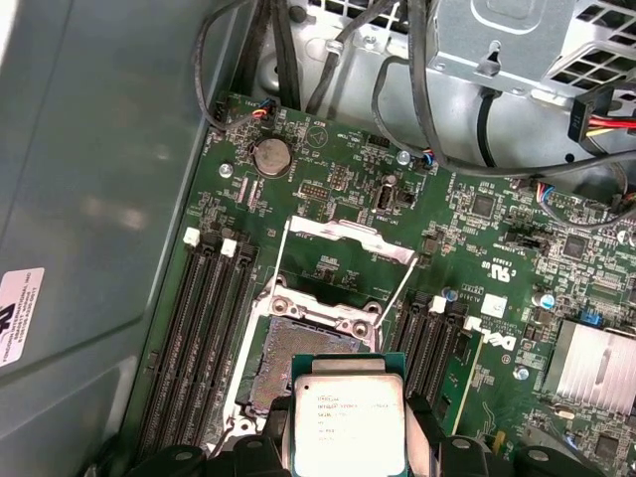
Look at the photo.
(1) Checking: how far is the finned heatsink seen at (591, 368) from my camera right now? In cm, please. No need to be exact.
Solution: 21
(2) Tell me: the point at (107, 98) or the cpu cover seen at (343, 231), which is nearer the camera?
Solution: point at (107, 98)
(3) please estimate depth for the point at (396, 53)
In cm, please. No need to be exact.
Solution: 24
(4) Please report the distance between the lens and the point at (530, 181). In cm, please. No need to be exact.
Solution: 22
